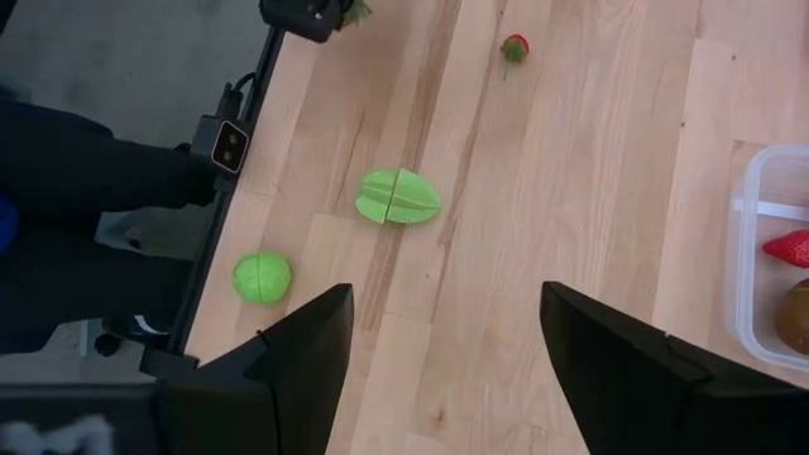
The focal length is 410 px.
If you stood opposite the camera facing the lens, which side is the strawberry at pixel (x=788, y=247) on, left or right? left
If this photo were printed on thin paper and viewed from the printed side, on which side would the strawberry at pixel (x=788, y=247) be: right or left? right
